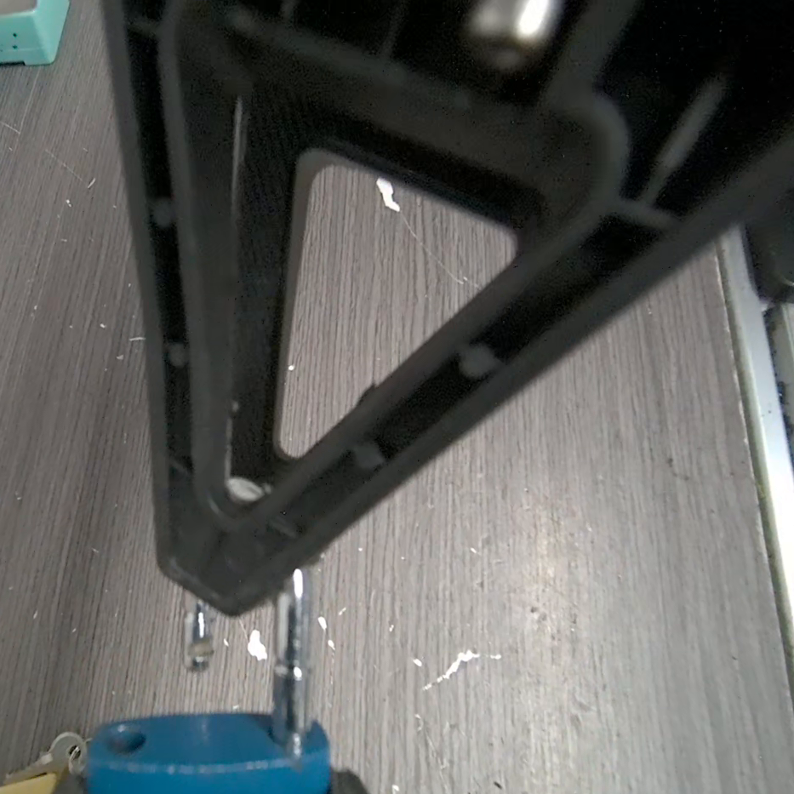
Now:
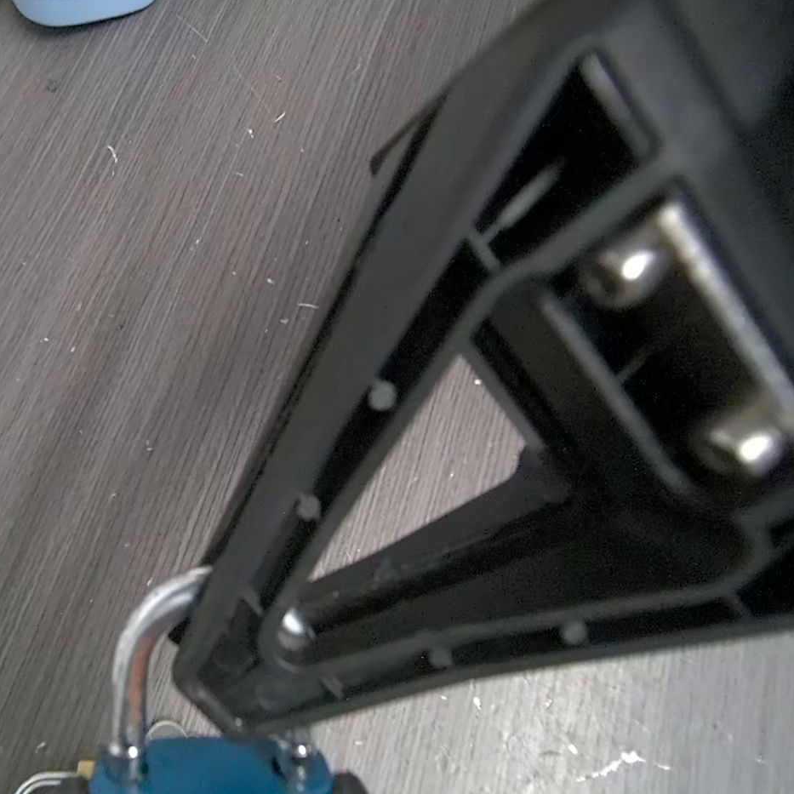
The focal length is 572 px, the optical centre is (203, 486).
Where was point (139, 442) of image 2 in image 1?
[8, 494]
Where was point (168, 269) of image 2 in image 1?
[13, 337]
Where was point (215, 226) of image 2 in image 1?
[48, 290]
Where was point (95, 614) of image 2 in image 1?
out of view
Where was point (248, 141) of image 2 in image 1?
[67, 210]
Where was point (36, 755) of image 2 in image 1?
out of view
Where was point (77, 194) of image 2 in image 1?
out of view
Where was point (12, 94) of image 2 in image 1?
out of view
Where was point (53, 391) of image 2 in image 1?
out of view
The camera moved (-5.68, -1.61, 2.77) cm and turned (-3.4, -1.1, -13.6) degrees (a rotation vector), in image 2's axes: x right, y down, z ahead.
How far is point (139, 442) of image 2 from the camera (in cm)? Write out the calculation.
Match in image 1: (8, 494)
Lens distortion: small
With the camera's turn undone = (8, 494) rotated by (3.4, 1.1, 13.6) degrees = (27, 416)
Disparity in x = 27 − 139 = -112 px
Pixels from centre = 27 − 203 = -176 px
Depth = (focal length × move right − pixels from centre × move ahead) ÷ disparity = (572 × (-5.68) − (-176) × 2.77) ÷ (-112) = (-3248.96 − (-487.52)) ÷ (-112) = -2761.44 ÷ (-112) = 24.7 cm
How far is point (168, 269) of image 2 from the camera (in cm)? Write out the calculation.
Match in image 1: (13, 337)
Lens distortion: small, but non-square pixels can throw off triangulation
Estimated depth ≈ 27.6 cm
